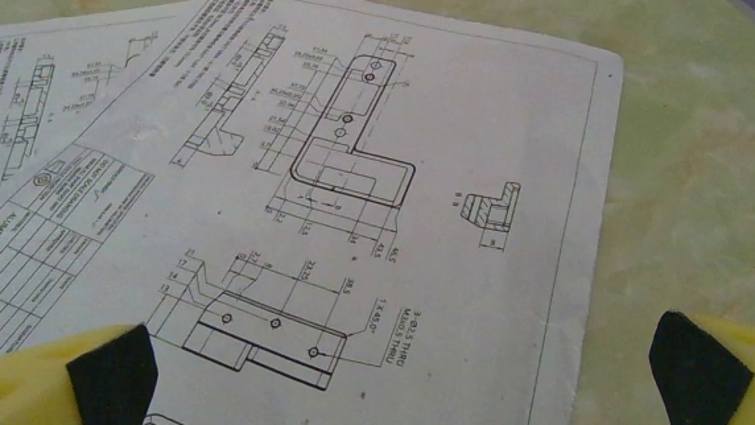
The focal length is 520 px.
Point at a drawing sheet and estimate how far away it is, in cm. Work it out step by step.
Position in the image: (339, 197)
Edges: (13, 191), (590, 278)
Size in the image = √((590 − 13)² + (278 − 191)²) = 584 px
Actual size ≈ 21.6 cm
Distance from the camera = focal length × actual size / size in the image = 520 × 21.6 / 584 = 19.2 cm
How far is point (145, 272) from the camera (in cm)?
17.4
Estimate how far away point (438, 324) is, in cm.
16.0
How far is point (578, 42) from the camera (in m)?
0.24
